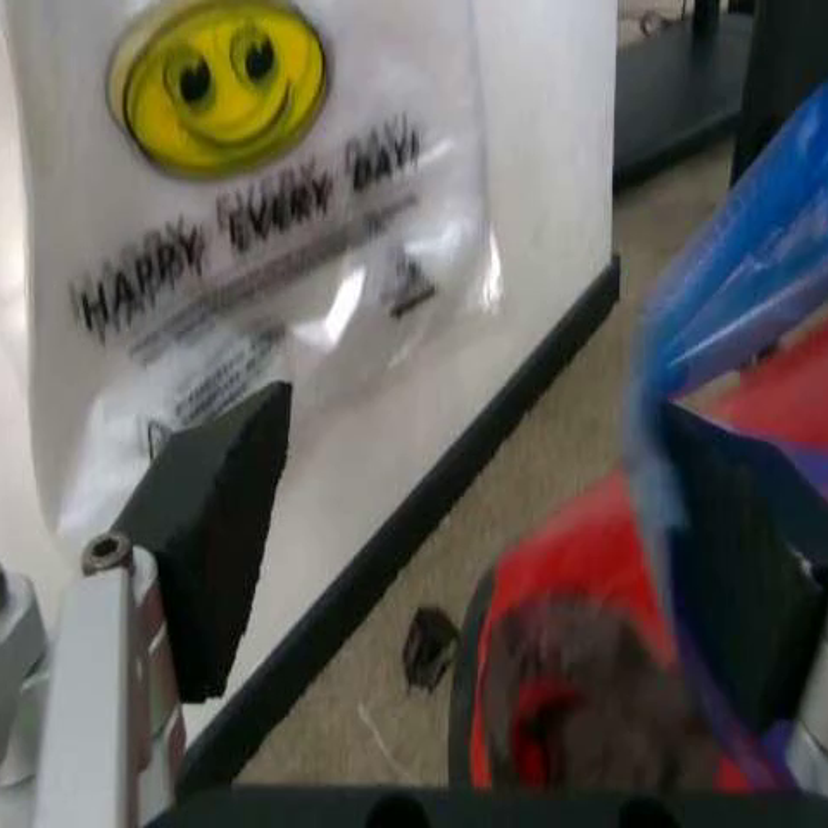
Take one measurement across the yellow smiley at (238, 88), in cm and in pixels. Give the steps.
Physical span ≈ 11.3 cm
Edges: (109, 88), (325, 88)
Span in the image = 325 - 109 = 216 px
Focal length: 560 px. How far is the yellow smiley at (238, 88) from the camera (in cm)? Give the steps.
Depth = focal length · physical span / span in the image = 560 · 11.3 / 216 = 29.3 cm
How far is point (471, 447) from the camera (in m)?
0.602
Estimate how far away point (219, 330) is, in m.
0.336
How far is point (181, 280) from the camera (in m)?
0.317
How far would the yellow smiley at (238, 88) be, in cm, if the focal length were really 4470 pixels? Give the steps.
Depth = focal length · physical span / span in the image = 4470 · 11.3 / 216 = 233.8 cm
